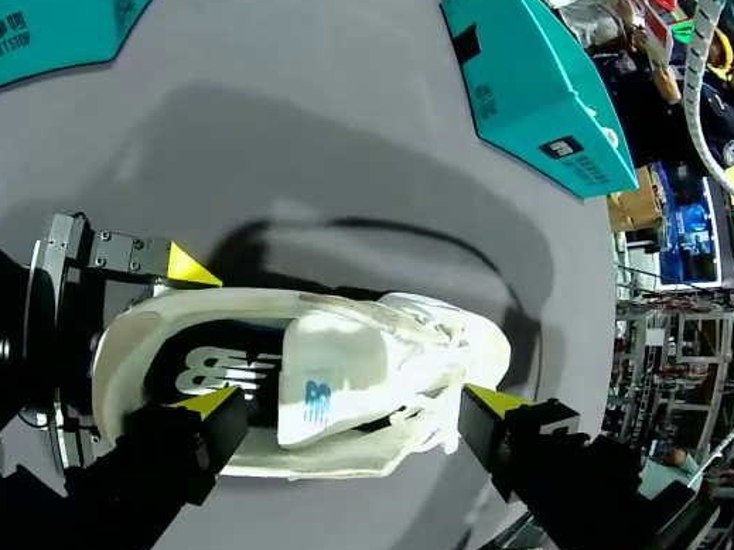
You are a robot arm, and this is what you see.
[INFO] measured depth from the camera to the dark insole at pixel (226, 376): 14.3 cm
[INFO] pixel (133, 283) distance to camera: 15.2 cm
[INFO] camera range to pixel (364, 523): 21.7 cm
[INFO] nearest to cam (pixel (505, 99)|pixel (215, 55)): pixel (215, 55)
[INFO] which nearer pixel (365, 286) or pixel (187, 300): pixel (187, 300)
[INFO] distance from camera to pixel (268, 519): 17.6 cm
